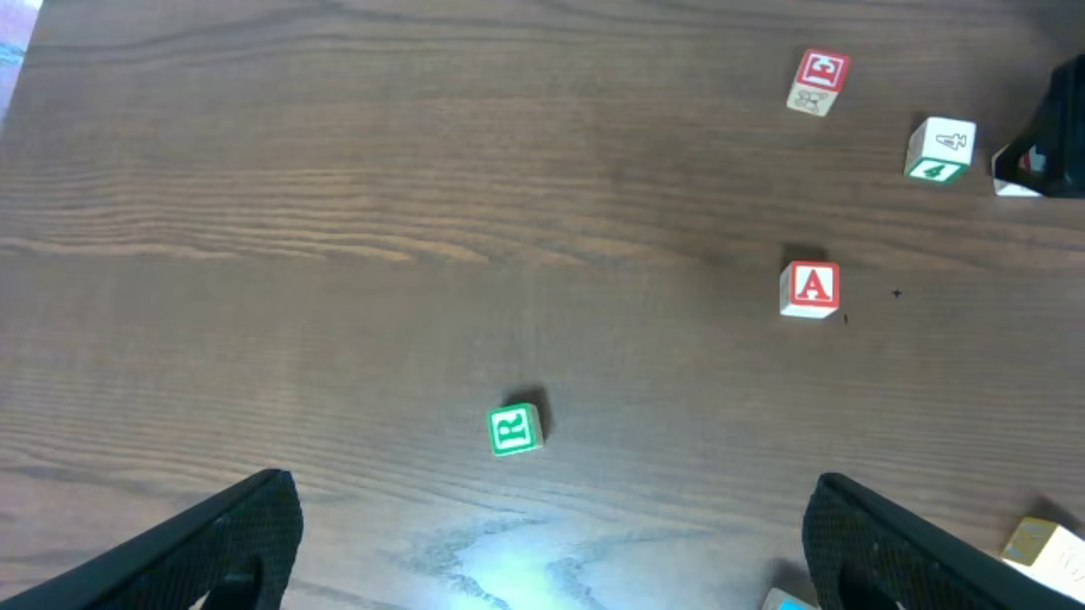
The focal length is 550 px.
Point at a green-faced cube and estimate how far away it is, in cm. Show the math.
Location: (516, 429)
Edges: (488, 434), (539, 423)
Apparent size = √((539 - 488)² + (434 - 423)²) = 52 px
Real size ≈ 3.5 cm
Depth = focal length × real size / apparent size = 550 × 3.5 / 52 = 37.0 cm
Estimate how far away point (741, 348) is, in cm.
38.0
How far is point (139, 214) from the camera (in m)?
0.490
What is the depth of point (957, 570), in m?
0.062
